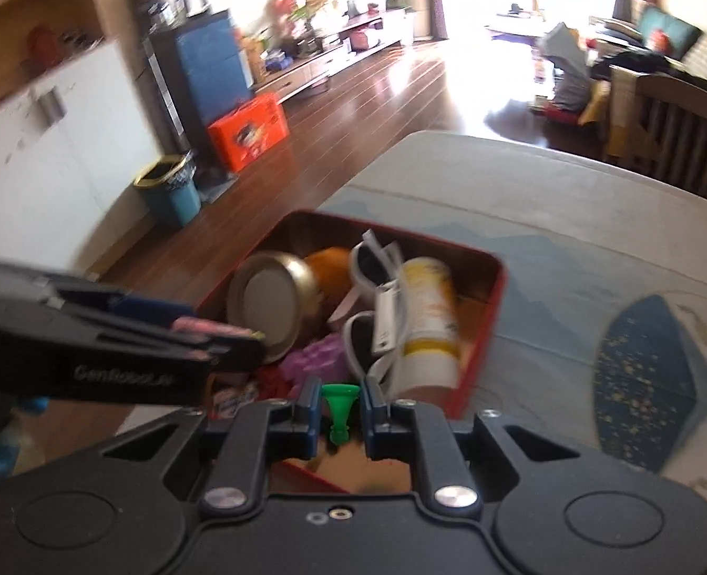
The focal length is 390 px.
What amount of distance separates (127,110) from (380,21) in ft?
9.153

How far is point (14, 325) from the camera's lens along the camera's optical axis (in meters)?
0.079

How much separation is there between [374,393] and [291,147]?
2276 millimetres

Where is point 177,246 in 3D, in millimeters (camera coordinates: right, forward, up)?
(-808, 1671, 191)

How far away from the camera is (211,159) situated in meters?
2.001

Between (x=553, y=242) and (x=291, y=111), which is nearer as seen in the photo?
(x=553, y=242)

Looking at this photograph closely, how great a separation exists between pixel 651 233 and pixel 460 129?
2037 mm

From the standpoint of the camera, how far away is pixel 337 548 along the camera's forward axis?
0.046 metres

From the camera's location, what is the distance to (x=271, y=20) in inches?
95.14

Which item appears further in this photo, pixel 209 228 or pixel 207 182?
pixel 207 182

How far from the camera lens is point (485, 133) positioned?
2.099 m

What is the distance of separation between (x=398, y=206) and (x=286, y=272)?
0.636ft

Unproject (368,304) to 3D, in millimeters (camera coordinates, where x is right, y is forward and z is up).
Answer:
(10, 255, -11)

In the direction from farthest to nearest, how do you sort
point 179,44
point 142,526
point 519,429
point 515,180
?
point 179,44 → point 515,180 → point 519,429 → point 142,526

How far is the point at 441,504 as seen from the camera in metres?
0.054

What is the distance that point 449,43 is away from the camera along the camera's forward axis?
3763mm

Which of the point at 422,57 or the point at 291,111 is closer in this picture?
the point at 291,111

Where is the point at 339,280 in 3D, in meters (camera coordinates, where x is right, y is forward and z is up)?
(-0.010, 0.272, 0.005)

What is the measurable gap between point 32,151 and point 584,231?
5.830ft

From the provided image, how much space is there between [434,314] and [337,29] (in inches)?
132.36

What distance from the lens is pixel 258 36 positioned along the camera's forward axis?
91.32 inches

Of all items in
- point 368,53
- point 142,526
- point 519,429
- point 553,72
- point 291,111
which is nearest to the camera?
point 142,526

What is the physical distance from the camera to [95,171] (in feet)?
4.651
